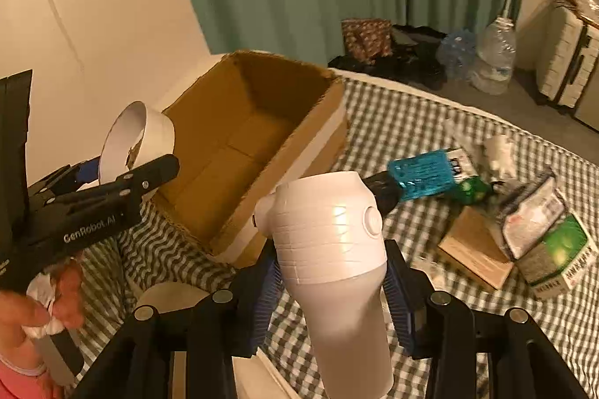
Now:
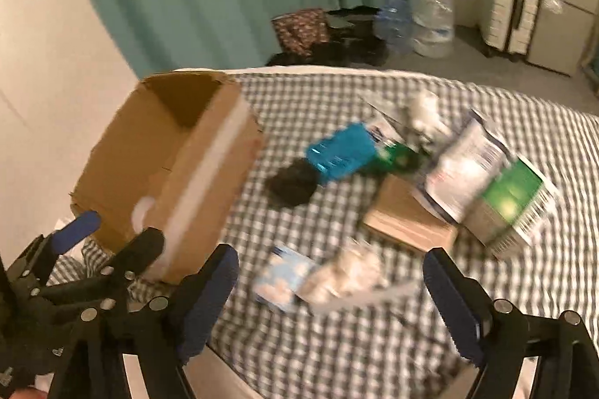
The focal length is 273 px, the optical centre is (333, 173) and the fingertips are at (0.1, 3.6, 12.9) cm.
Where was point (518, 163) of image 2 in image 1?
[571, 219]
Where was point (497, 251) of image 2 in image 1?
[539, 291]
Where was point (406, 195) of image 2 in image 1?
[479, 228]
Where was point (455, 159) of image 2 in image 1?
[528, 206]
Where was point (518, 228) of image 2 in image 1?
[565, 275]
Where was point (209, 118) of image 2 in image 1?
[316, 114]
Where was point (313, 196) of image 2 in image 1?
[392, 211]
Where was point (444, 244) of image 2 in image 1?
[501, 277]
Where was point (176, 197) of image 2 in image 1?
[268, 187]
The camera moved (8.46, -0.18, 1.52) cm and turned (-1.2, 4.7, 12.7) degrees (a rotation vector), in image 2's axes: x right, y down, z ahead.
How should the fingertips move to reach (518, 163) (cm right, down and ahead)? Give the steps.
Match in image 1: (571, 219)
Lens distortion: too large to triangulate
Estimated depth ≈ 25.2 cm
Right of the camera ≈ 20.6 cm
Down from the camera ≈ -1.1 cm
Offset = (right, down, depth) - fingertips = (20.6, -1.1, 25.2) - (0.1, 3.6, 12.9) = (20.5, -4.7, 12.3) cm
If I closed now, would that point be between the fingertips? no
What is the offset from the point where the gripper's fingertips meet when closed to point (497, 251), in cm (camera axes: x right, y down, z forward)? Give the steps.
Match in image 1: (539, 291)
Lens distortion: too large to triangulate
Estimated depth ≈ 26.1 cm
Right of the camera ≈ 18.9 cm
Down from the camera ≈ 8.9 cm
Offset = (right, down, depth) - fingertips = (18.9, 8.9, 26.1) - (0.1, 3.6, 12.9) = (18.8, 5.3, 13.2) cm
If I closed now, would that point be between the fingertips? no
